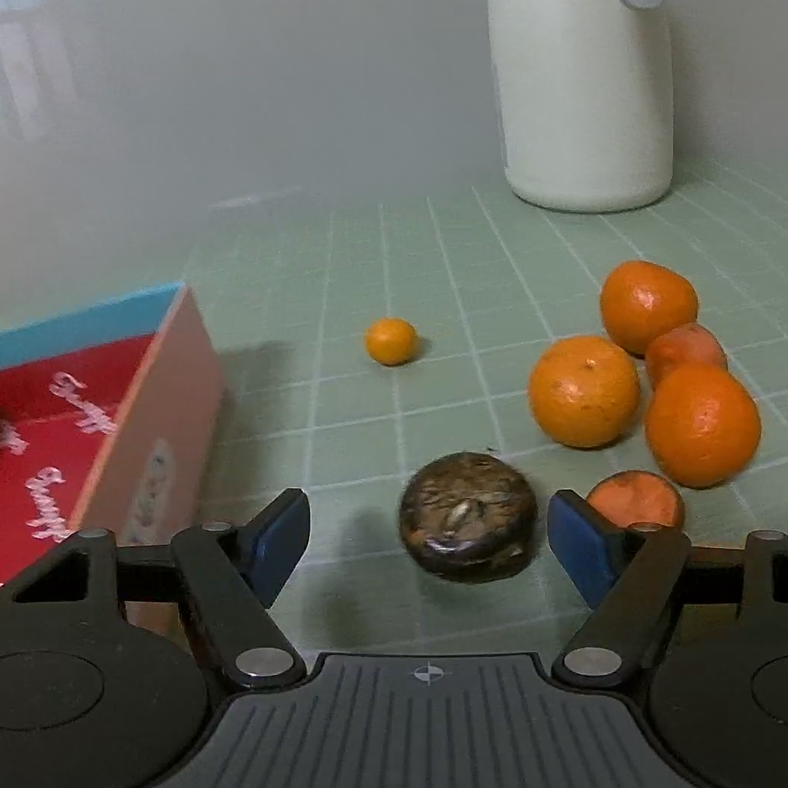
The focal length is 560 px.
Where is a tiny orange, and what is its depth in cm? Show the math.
Location: (390, 340)
Opposite edges: (364, 341), (418, 341)
Span in pixels = 418 - 364 = 54 px
Actual span ≈ 2.4 cm
Depth = focal length · actual span / span in pixels = 560 · 2.4 / 54 = 24.9 cm
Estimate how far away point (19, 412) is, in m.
0.25
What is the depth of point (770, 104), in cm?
43.4
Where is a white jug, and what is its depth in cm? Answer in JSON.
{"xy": [577, 19], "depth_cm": 28.6}
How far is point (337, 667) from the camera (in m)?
0.06
